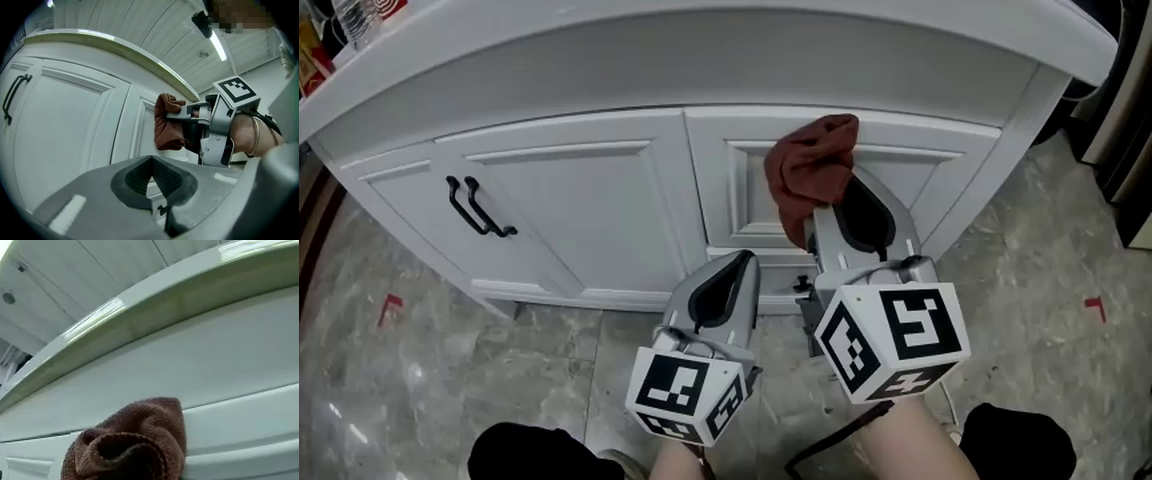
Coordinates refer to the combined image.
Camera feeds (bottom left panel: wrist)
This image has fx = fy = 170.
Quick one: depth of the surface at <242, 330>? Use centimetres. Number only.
13.0
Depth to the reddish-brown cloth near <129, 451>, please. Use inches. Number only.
3.4
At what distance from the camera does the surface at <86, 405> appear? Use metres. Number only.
0.186
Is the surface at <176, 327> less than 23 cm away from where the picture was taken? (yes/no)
yes
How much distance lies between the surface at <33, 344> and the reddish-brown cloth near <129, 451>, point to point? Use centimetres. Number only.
374.0
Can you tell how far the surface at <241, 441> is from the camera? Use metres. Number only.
0.083
